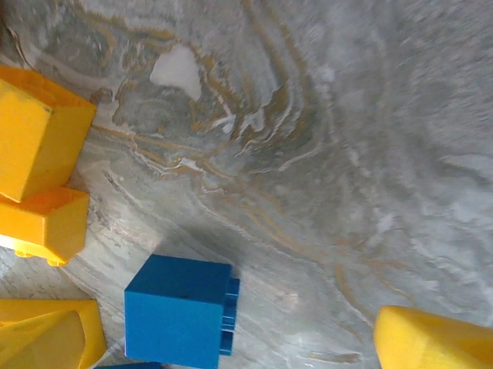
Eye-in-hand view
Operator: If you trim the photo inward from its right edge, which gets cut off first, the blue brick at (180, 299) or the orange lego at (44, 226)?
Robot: the blue brick
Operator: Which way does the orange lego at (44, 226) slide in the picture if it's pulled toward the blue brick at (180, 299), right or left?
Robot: right
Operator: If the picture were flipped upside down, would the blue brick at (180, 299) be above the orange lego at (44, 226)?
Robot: yes
